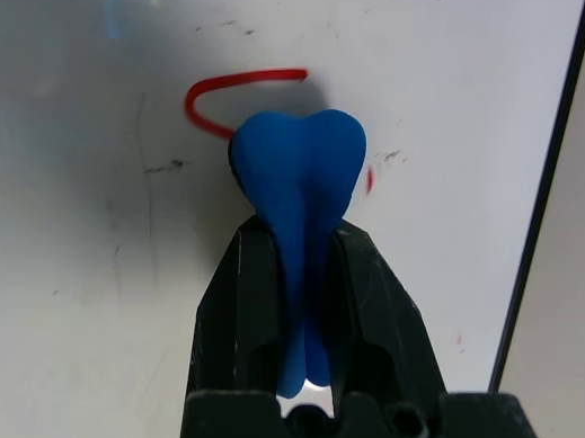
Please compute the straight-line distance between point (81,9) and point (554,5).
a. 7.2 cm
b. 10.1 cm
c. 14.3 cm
c.
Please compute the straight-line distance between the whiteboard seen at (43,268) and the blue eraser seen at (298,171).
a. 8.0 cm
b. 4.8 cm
a.
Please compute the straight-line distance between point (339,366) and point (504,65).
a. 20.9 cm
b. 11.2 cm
b.
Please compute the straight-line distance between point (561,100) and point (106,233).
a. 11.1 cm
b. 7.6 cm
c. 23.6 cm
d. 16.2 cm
d.
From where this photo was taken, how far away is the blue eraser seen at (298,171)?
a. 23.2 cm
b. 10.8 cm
b.
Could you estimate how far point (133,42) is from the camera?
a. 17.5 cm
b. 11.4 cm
b.
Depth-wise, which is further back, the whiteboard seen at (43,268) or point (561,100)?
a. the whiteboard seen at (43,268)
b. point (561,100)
b.
